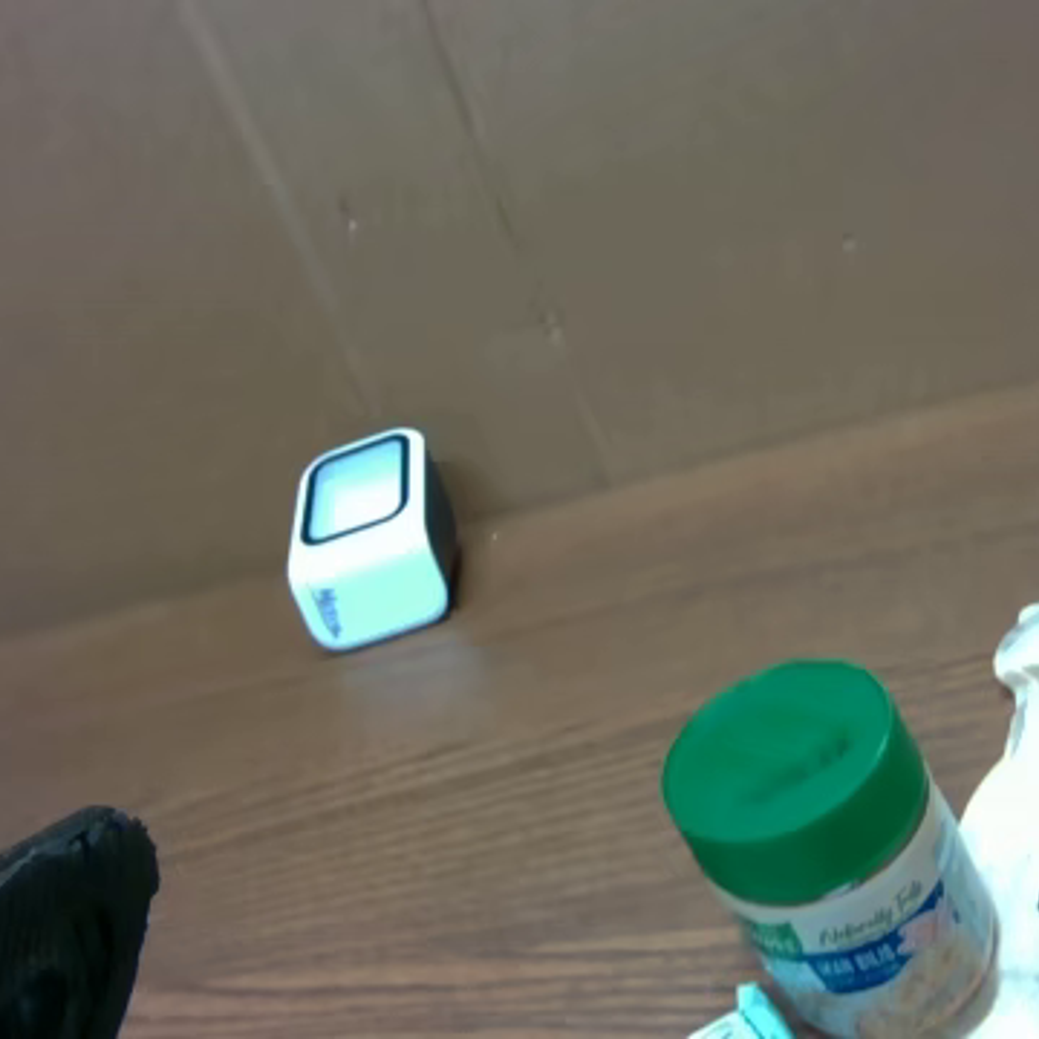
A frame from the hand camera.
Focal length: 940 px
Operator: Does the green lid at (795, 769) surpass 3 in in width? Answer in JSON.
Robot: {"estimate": false}
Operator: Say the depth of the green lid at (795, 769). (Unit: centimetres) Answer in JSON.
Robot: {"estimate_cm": 23.4}
